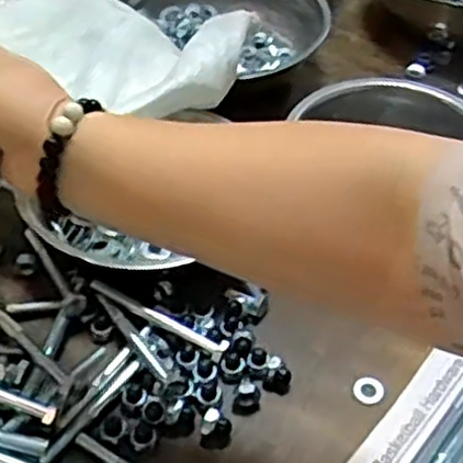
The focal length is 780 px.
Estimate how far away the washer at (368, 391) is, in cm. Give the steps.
Edge pixels: (351, 391), (384, 391)
True span ≈ 2.2 cm
Span in the image = 384 - 351 = 33 px
Distance = focal length · true span / span in the image = 780 · 2.2 / 33 = 52.0 cm
